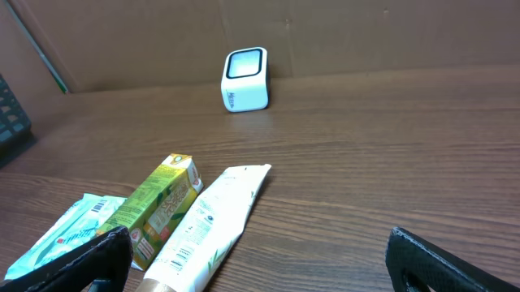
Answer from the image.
1. To approach the teal packet at <71, 232> from the side away from the tube, do I come in from the left or right, in the camera view?
left
2. Would you disagree or agree with calling it a mistake to say the tube is right of the gripper from the camera's view?
agree
